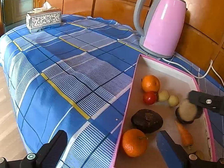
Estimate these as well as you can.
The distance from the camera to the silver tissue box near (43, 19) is 15.9 inches.
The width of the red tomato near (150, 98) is 1.1 inches.
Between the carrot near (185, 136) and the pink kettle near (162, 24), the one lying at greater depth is the pink kettle.
